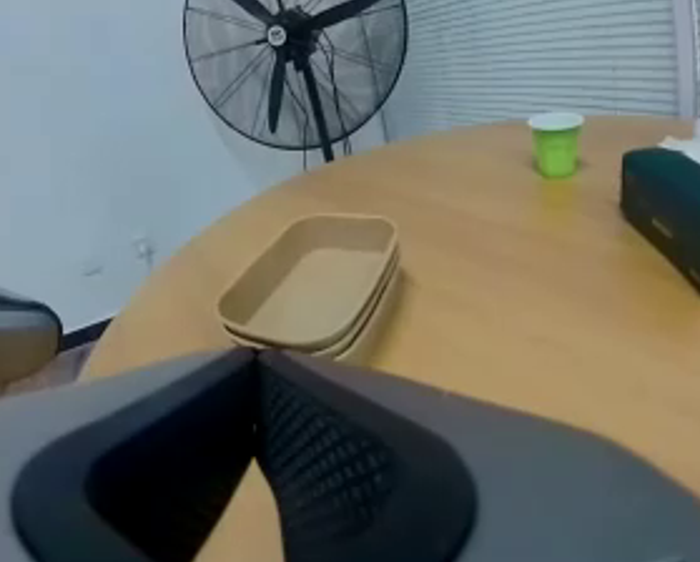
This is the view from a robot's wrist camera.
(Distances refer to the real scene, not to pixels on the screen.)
Pixel 470,81 and pixel 302,259: distance? Reply in plain English.
Around 92.9 centimetres, point to point.
What is the Euclidean distance between pixel 84,174 and pixel 570,101? Reply in plain English.
My estimate is 161.7 centimetres.
For this image, is pixel 84,174 less than 70 centimetres away from the camera? Yes or no?
no
Could you estimate how far pixel 470,81 is from the camera? Reply in plain English.
102.3 centimetres or so.
Looking at this photo, what's the depth of pixel 570,101? Reply in plain English.
Approximately 81.3 centimetres.
Depth to pixel 242,329, please. Reply in plain English.
The camera is 30.0 centimetres from pixel 242,329.
For this image, determine the depth of pixel 370,94. Reply in plain English.
Its depth is about 107.8 centimetres.
How far does the camera sit from pixel 302,259? Reply in plain English.
I'd say 40.0 centimetres.
